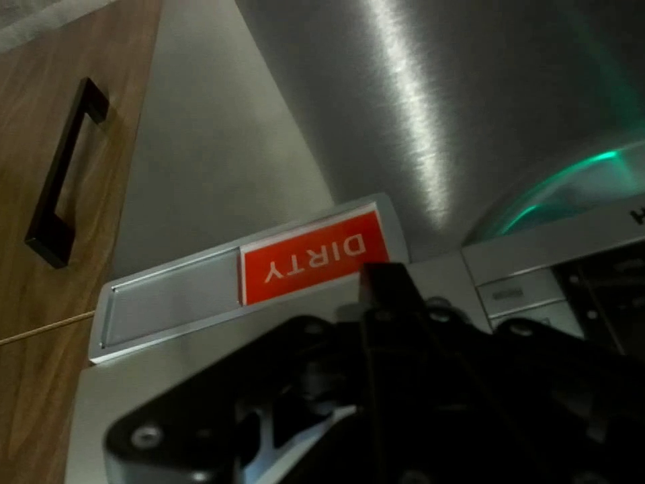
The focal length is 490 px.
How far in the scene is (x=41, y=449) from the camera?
262 mm

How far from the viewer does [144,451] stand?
7.9cm

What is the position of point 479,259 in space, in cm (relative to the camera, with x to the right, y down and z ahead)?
(6.6, 0.7, 21.4)

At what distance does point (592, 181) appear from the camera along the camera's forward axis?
0.241 meters

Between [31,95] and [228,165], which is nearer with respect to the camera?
[228,165]

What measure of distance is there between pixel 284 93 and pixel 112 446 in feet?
1.069

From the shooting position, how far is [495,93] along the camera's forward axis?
0.298 m

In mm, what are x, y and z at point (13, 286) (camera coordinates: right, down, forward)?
(-234, 33, 359)

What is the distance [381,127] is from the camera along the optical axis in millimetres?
311

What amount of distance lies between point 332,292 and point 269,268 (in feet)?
0.145

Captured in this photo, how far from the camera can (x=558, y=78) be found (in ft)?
0.952

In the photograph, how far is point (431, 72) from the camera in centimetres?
33.1

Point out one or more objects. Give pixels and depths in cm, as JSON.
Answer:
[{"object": "red DIRTY sign", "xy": [315, 255], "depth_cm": 25.3}, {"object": "black handle", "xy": [57, 171], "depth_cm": 38.2}, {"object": "dishwasher", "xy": [221, 154], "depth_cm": 34.6}]

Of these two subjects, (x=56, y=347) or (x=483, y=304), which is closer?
(x=483, y=304)

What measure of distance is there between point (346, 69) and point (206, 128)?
11.3 centimetres

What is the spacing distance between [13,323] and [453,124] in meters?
0.321

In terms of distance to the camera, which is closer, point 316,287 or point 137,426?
point 137,426

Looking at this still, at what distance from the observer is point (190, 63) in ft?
1.475
